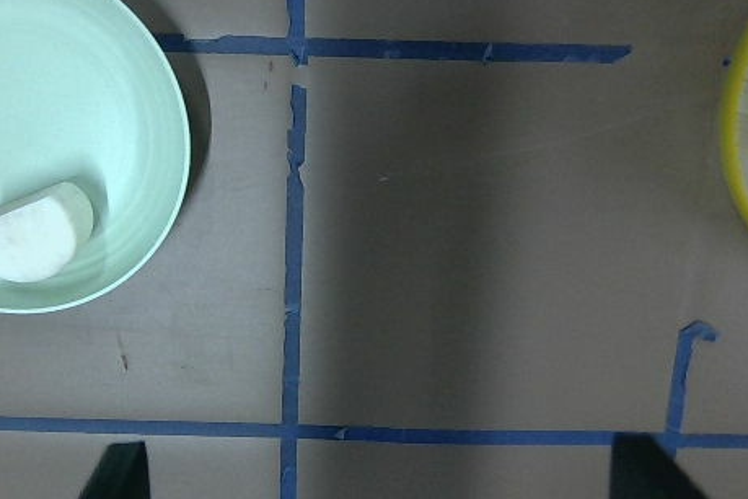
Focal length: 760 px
**Question:** how far sideways is the plate at 52,87 from the tool tip
(in cm) Count left as positive.
**Answer:** 16.1

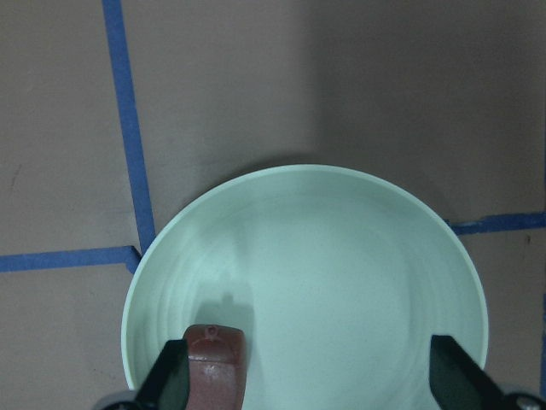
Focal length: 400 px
**Question:** how far sideways is the plate at 338,272 from the tool tip
(in cm) Use signs: + is left.
**Answer:** -2.4

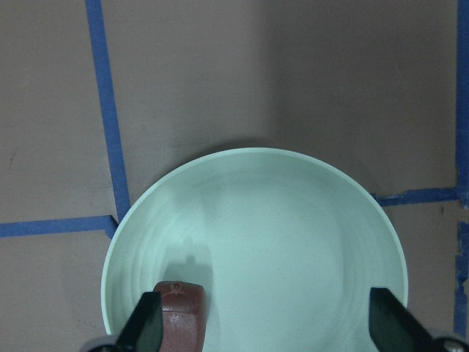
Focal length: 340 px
**Question:** how far sideways is the plate at 287,243 from the tool tip
(in cm) Count left as positive.
**Answer:** -2.3

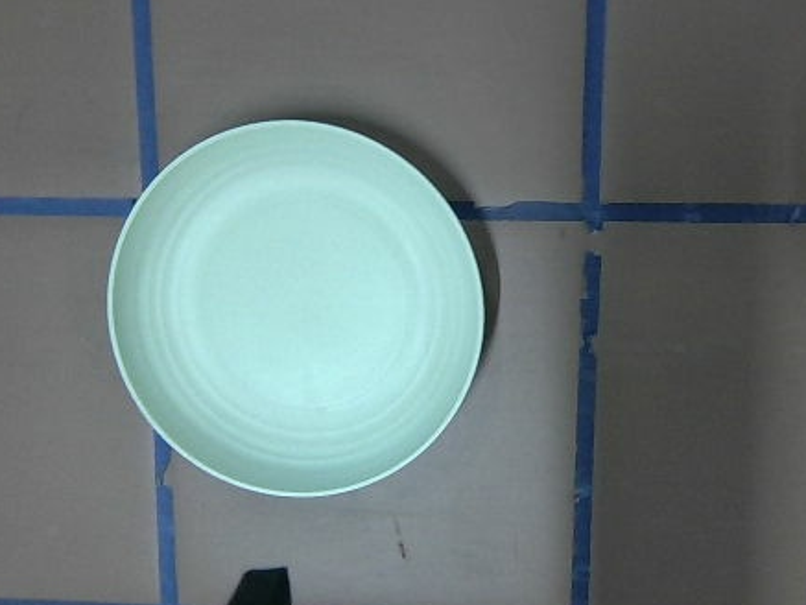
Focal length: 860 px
**Question:** how far sideways is the plate at 297,297 from the tool tip
(in cm) Positive means left.
**Answer:** 11.5

